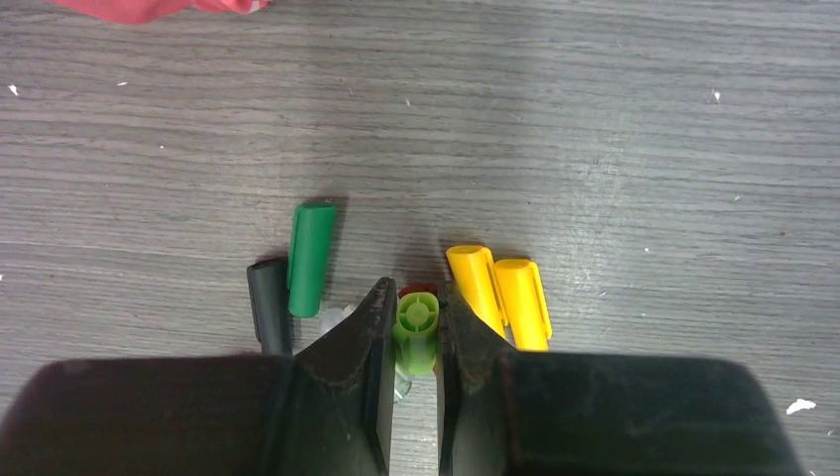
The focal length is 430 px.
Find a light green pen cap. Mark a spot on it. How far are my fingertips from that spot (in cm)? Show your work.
Where the fingertips would meet: pixel (412, 292), depth ≈ 14.9 cm
Light green pen cap: pixel (418, 307), depth ≈ 12.4 cm
Forward = object depth - fingertip depth = 12.4 - 14.9 = -2.5 cm
Right of the fingertips ≈ 0.2 cm
Down from the fingertips ≈ 0.2 cm
Total distance = √(forward² + right² + down²) = √((-2.5)² + 0.2² + 0.2²) = 2.5 cm
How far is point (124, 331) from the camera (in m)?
0.168
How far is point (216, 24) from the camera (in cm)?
13.0
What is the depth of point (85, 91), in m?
0.138
